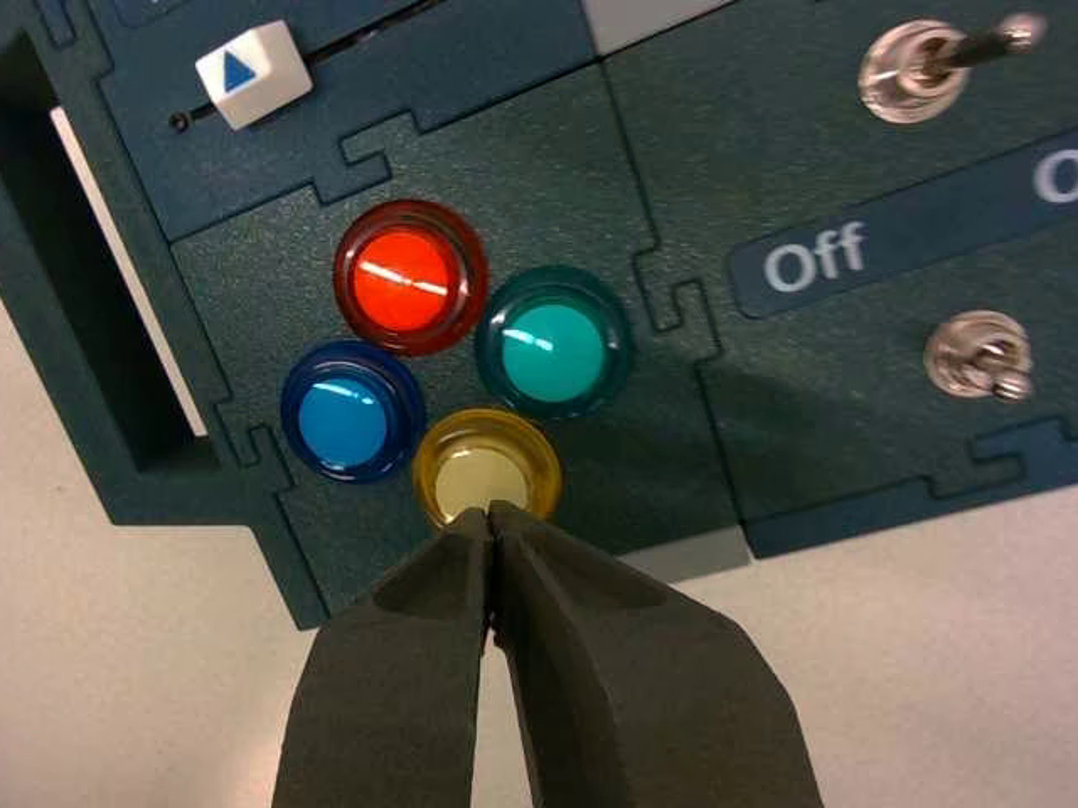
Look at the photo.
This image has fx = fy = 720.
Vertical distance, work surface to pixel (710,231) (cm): 8.4
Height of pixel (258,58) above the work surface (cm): 9.8
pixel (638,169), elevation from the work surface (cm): 8.4
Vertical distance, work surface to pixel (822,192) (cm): 8.4
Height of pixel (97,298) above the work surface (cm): 7.4
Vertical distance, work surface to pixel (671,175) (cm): 8.4
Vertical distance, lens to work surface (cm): 23.4
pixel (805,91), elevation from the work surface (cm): 8.4
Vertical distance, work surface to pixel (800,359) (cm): 8.5
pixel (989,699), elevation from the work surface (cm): 0.0
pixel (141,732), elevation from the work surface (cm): 0.0
